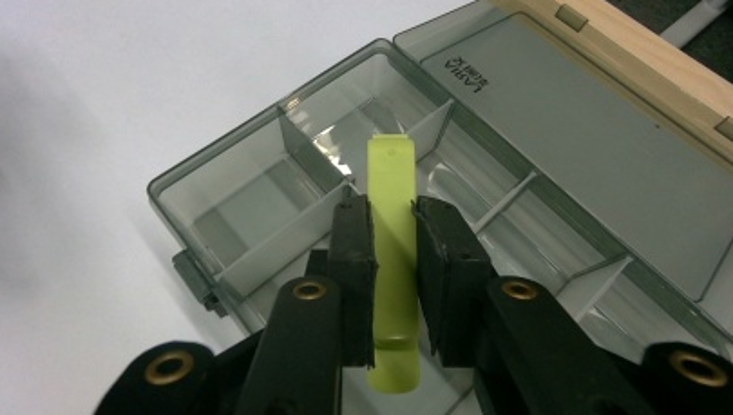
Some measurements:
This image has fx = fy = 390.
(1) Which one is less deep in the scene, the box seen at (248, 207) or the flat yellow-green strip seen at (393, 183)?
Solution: The flat yellow-green strip is nearer.
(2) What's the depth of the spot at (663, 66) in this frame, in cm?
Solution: The spot at (663, 66) sits about 28.7 cm away.
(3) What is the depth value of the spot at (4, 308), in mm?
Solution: Its depth is about 170 mm.
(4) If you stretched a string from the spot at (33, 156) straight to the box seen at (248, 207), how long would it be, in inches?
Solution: About 4.6 in.
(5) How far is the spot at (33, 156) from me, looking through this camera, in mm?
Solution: 200 mm or so.
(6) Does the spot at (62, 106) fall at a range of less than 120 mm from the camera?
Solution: no
